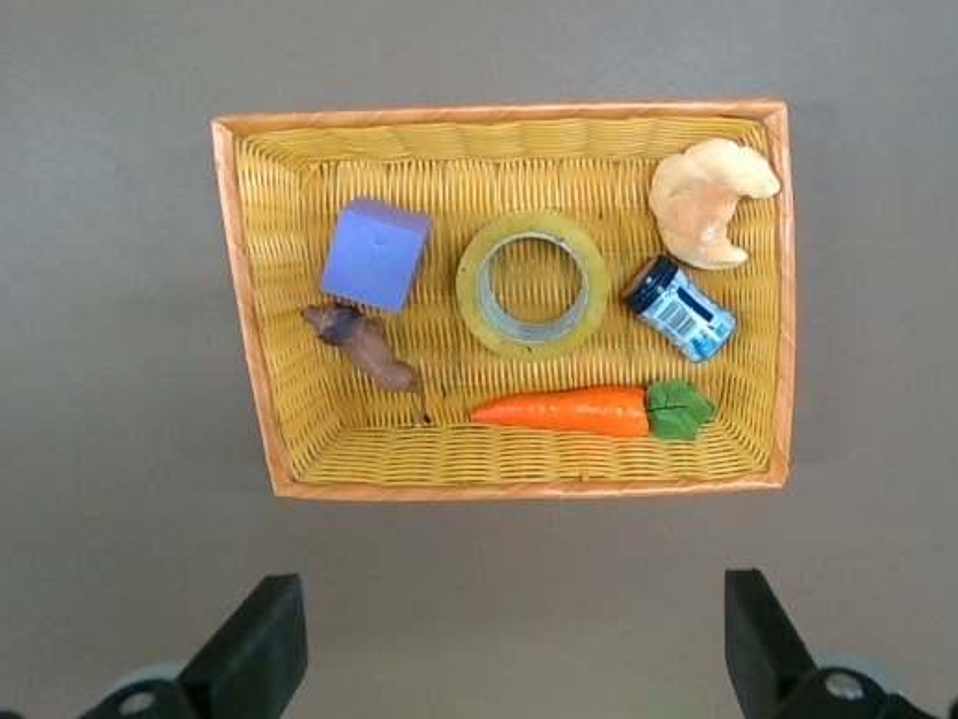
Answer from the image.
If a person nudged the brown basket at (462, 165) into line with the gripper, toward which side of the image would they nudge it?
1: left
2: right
2: right

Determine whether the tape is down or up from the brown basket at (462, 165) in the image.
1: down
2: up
1: down

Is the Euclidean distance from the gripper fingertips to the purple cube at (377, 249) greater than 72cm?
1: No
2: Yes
1: No

